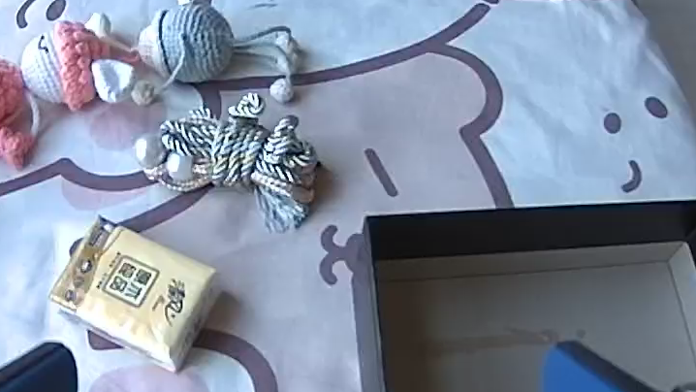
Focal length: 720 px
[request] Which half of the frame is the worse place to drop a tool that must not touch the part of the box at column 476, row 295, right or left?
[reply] right
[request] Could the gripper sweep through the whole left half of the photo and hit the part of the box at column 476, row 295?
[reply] no
